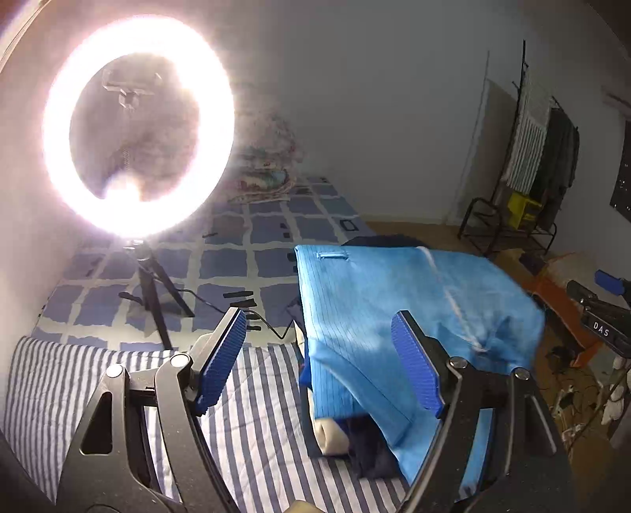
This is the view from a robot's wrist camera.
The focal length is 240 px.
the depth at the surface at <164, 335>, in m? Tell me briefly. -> 0.335 m.
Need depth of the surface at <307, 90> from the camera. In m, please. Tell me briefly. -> Maybe 1.175 m.
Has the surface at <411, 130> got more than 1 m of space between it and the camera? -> Yes.
